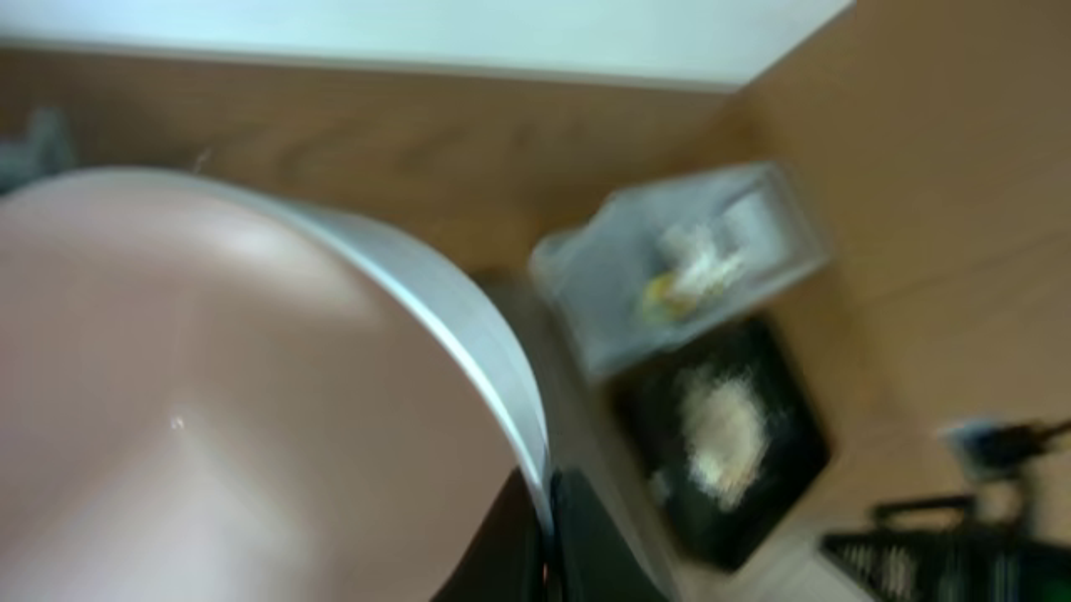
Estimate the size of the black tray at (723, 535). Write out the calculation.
Real size ≈ 19.6 cm
Edges: (683, 347), (770, 530)
Size in pixels = √((770 − 683)² + (530 − 347)²) = 203 px
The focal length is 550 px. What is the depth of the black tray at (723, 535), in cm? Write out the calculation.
Distance from the camera = focal length × real size / size in pixels = 550 × 19.6 / 203 = 53.1 cm
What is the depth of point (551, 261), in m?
0.51
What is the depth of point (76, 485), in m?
0.11
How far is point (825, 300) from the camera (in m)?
0.82
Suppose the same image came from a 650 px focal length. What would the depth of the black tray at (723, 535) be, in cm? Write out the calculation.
Distance from the camera = focal length × real size / size in pixels = 650 × 19.6 / 203 = 62.8 cm
